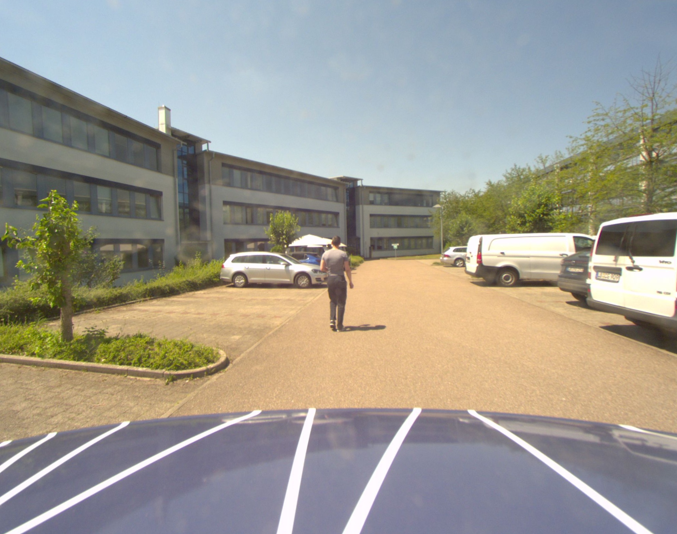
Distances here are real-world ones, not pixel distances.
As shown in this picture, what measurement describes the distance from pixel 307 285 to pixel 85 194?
15105mm

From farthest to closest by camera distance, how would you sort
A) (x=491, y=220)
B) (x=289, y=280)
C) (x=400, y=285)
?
(x=491, y=220), (x=400, y=285), (x=289, y=280)

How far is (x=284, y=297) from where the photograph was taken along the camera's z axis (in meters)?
10.8

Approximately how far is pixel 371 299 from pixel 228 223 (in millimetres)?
19384

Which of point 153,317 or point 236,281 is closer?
point 153,317

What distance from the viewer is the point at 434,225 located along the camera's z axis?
4078 cm

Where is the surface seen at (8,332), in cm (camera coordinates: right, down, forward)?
(-660, 132, 571)

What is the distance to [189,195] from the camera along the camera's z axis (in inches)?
927

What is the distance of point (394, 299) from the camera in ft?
33.2

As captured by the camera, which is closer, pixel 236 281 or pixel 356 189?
pixel 236 281

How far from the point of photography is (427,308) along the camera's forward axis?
858 centimetres

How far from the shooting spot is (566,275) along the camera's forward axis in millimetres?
7867

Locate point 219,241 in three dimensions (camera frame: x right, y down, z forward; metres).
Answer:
(-9.92, -2.09, 24.97)

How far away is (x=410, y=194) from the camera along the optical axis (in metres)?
46.9

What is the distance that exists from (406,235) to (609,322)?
42547mm

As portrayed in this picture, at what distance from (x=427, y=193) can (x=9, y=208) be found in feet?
154

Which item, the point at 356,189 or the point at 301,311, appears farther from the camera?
the point at 356,189

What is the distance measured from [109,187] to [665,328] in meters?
21.0

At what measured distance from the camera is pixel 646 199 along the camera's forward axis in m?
17.8

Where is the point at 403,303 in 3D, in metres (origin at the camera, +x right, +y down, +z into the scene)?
(1.87, 1.05, 9.40)

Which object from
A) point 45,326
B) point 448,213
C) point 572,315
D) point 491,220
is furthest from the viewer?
point 448,213

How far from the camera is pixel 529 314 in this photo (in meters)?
7.69

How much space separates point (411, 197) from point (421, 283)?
35.6m
